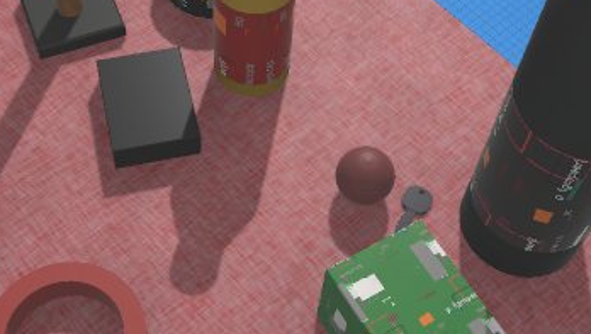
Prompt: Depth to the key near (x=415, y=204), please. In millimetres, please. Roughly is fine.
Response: Looking through the camera, the key near (x=415, y=204) is about 696 millimeters away.

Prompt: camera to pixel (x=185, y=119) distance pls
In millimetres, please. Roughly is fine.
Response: The depth at pixel (x=185, y=119) is 697 millimeters.

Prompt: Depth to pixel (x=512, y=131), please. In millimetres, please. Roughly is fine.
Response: Pixel (x=512, y=131) sits 571 millimeters from the camera.

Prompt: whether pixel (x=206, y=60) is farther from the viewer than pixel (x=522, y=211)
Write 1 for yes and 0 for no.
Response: 1

